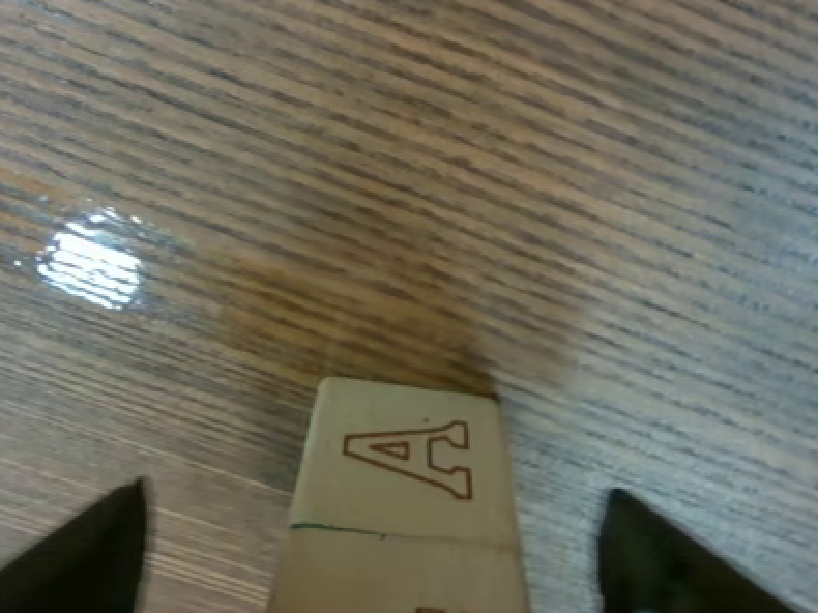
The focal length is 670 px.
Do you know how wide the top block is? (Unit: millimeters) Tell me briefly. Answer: From the image, the width of the top block is estimated at 29 millimeters.
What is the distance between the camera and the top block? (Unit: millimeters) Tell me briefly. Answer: The depth of the top block is 93 millimeters.
